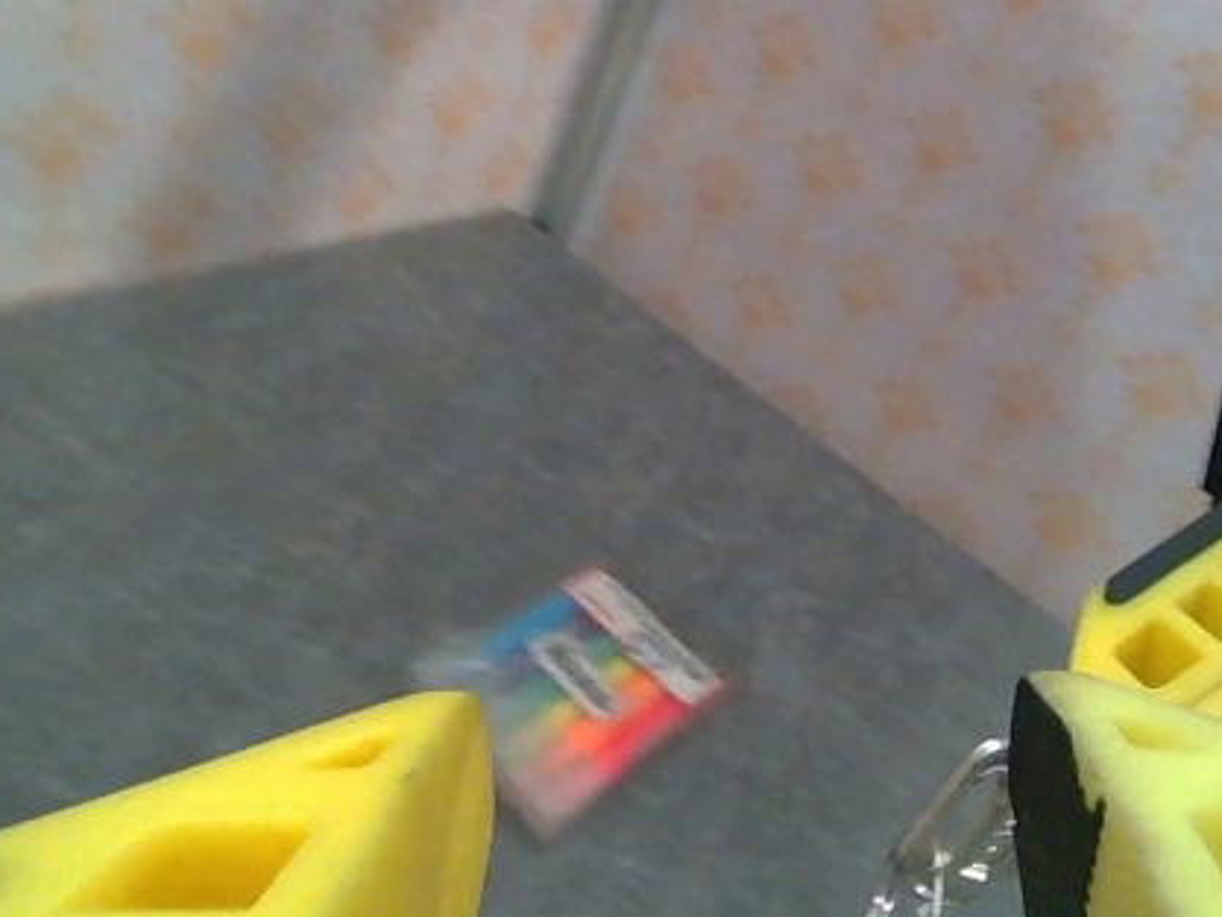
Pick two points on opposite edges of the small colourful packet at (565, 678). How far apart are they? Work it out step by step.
Real span ≈ 9.0 cm
Edges: (515, 616), (635, 764)
Apparent span = √((635 − 515)² + (764 − 616)²) = 191 px
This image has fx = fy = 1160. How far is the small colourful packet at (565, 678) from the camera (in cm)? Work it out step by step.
Distance = focal length × real span ÷ apparent span = 1160 × 9.0 ÷ 191 = 54.7 cm
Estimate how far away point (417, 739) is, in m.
0.08
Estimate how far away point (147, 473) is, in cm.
56.2
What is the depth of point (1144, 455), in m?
0.78
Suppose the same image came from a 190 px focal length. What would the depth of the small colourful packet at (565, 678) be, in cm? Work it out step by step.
Distance = focal length × real span ÷ apparent span = 190 × 9.0 ÷ 191 = 9.0 cm
